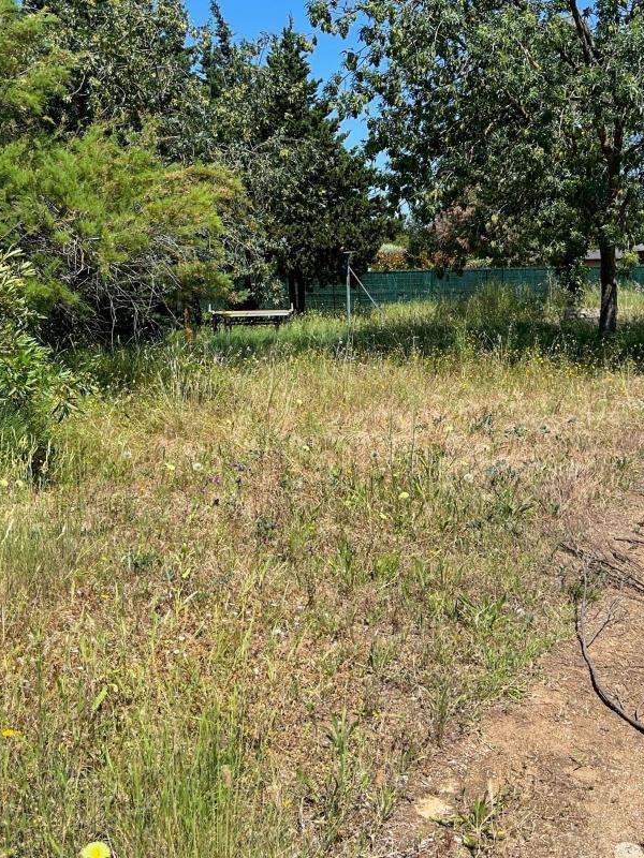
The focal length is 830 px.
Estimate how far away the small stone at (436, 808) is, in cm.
270.1
